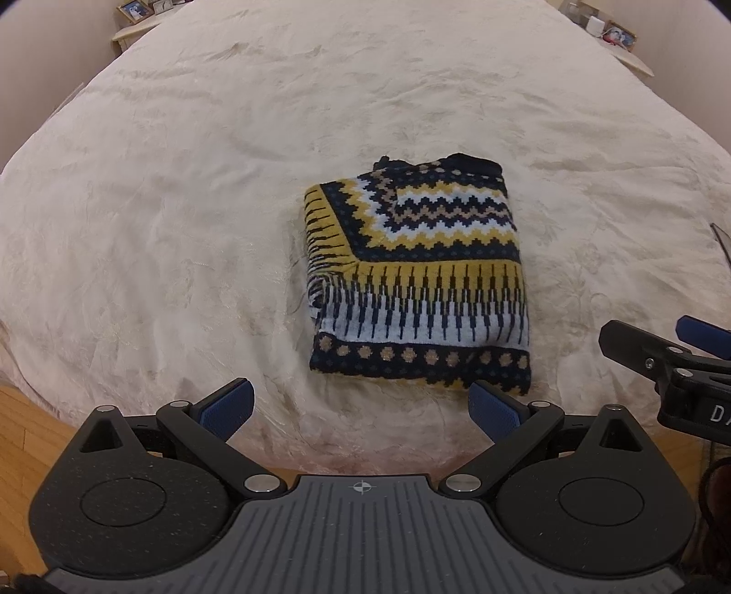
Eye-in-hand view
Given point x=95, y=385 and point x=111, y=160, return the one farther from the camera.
Point x=111, y=160.
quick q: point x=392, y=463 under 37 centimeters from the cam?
Yes.
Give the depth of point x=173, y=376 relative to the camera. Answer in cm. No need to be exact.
Approximately 27 centimeters.
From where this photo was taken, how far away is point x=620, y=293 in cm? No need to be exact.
Approximately 30 centimeters.
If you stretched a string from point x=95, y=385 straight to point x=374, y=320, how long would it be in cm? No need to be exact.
Approximately 30 centimeters.
